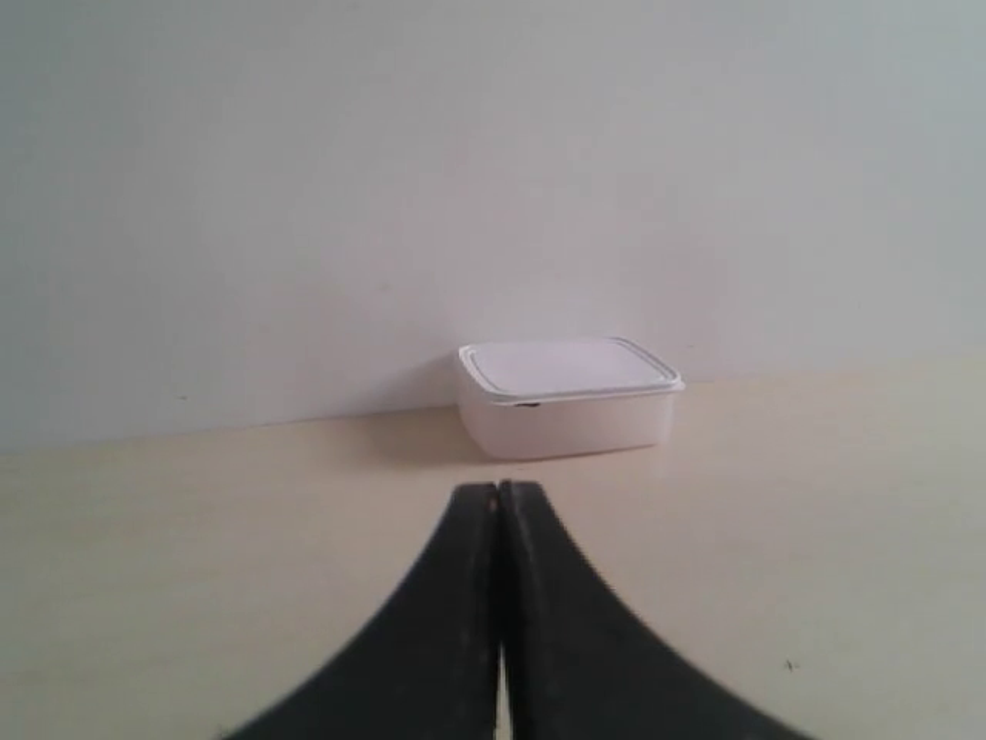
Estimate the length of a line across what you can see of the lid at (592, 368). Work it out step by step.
Real size: about 18.2 cm
Endpoints: (471, 374), (668, 365)
Size in the image = sqrt((668 - 471)^2 + (374 - 365)^2) = 197 px
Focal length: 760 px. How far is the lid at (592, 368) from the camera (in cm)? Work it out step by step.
Distance from the camera = focal length * real size / size in the image = 760 * 18.2 / 197 = 70.2 cm
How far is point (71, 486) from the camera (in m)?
0.57
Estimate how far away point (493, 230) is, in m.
0.68
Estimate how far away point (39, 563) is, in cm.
48.3
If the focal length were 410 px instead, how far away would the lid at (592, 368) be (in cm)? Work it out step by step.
Distance from the camera = focal length * real size / size in the image = 410 * 18.2 / 197 = 37.9 cm
